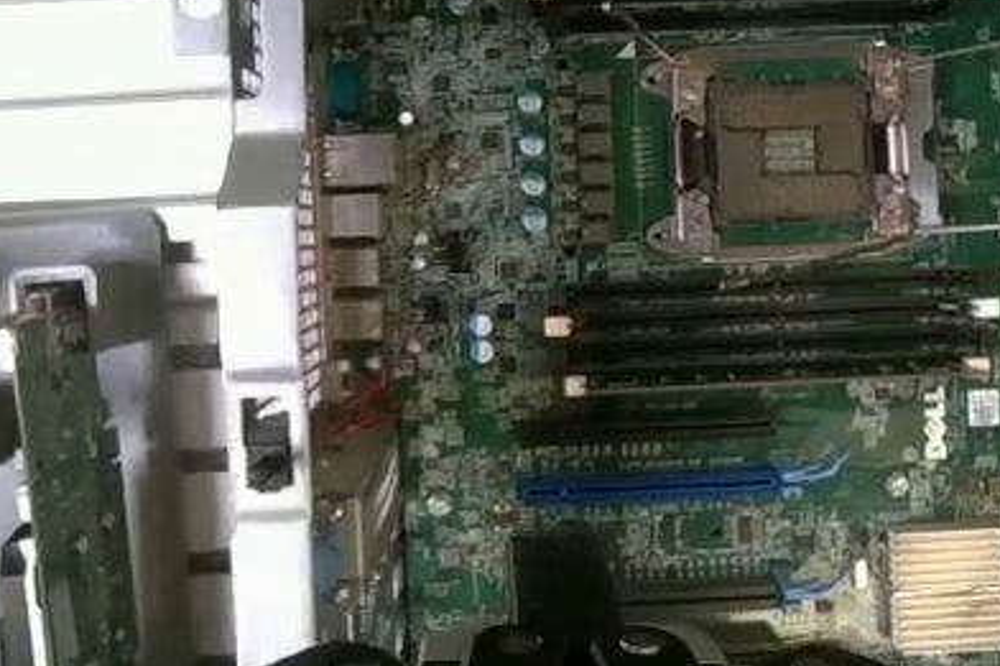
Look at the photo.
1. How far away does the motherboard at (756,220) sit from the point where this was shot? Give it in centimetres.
35.3cm
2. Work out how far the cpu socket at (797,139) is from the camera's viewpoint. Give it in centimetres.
35.4cm
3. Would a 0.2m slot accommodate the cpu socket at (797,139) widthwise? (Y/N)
Y
